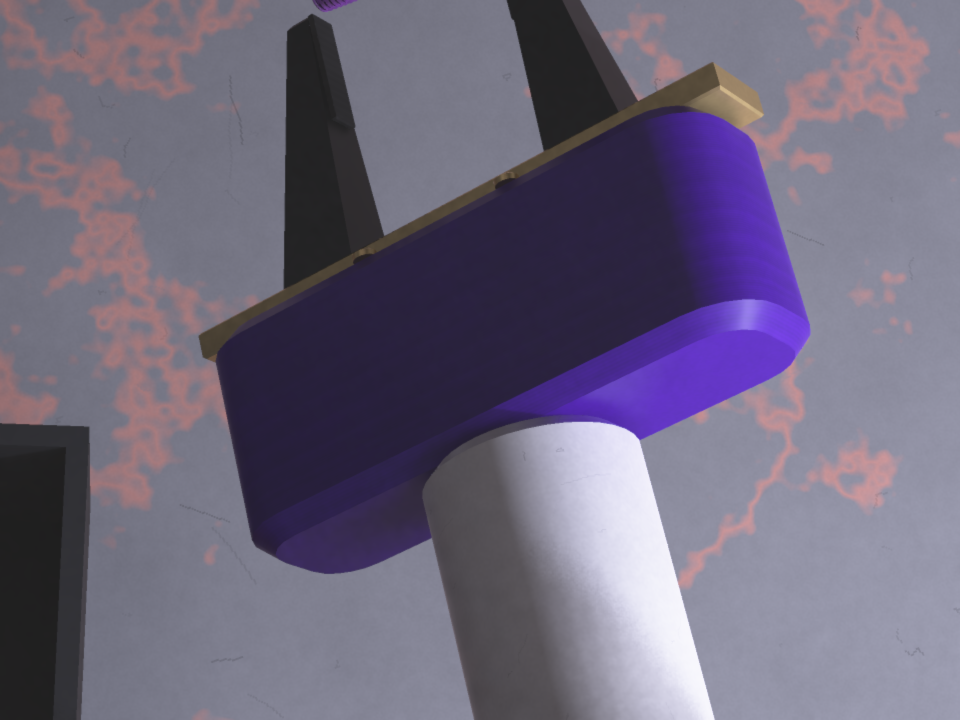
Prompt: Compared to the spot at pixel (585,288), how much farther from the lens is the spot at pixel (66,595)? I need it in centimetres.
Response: 16.6cm

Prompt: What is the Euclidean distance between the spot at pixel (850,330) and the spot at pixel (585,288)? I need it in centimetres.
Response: 30.6cm

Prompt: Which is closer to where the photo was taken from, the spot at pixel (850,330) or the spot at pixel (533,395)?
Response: the spot at pixel (533,395)

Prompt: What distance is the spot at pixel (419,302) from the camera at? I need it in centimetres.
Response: 54.3cm

